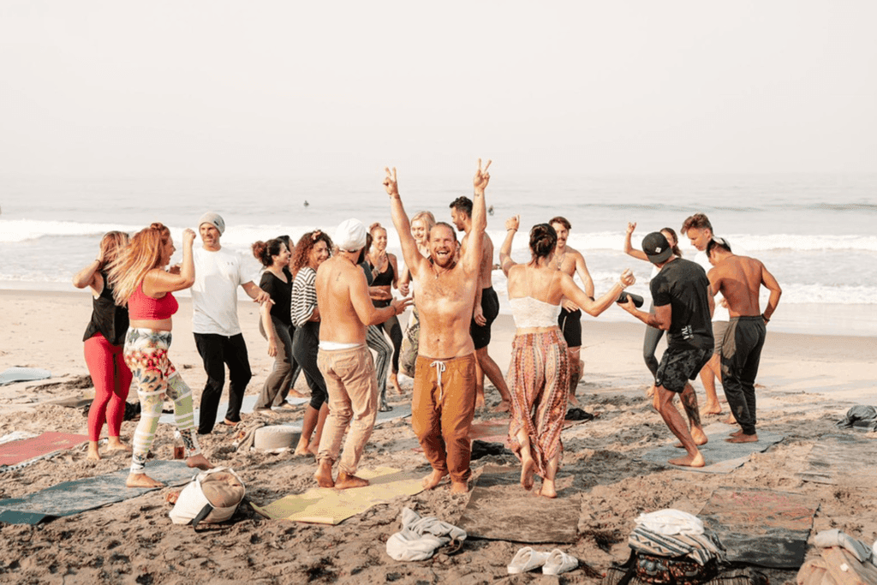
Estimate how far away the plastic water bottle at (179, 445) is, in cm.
660.9
